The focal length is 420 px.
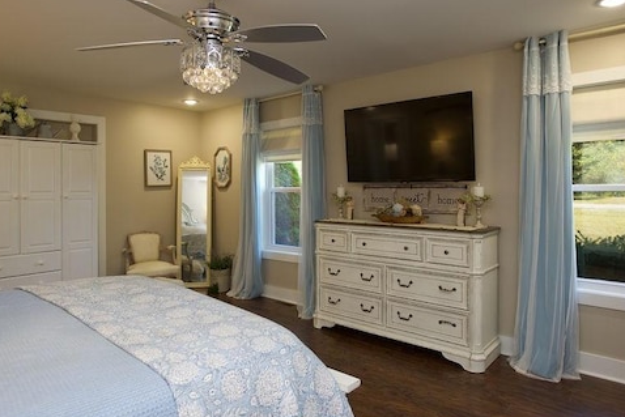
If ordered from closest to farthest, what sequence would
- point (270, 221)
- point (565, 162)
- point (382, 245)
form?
point (565, 162) → point (382, 245) → point (270, 221)

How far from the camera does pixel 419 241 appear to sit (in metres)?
3.44

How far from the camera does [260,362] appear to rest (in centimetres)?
150

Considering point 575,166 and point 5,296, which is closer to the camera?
point 5,296

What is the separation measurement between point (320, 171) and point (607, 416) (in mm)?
3073

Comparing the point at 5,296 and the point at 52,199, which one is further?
the point at 52,199

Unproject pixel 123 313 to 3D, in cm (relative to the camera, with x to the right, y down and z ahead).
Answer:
(-89, 49, 193)

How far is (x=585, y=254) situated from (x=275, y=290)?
3273 millimetres

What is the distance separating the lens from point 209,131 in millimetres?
5799

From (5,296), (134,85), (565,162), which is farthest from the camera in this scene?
(134,85)

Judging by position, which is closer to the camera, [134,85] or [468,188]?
[468,188]

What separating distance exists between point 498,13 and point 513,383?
2.52 m

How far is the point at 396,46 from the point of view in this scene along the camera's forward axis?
3317mm

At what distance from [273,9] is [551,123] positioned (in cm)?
211

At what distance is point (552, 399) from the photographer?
276cm

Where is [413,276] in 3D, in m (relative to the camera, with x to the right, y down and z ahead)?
(0.83, 0.56, 3.47)

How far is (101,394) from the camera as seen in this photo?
1.19 metres

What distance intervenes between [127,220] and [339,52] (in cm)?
335

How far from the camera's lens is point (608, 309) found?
305cm

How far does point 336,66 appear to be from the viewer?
3.81 meters

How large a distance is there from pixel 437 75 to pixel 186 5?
2261 mm

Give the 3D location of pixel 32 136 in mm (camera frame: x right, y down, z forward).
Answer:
(-2910, -746, 4243)

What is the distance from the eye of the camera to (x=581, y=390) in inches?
113
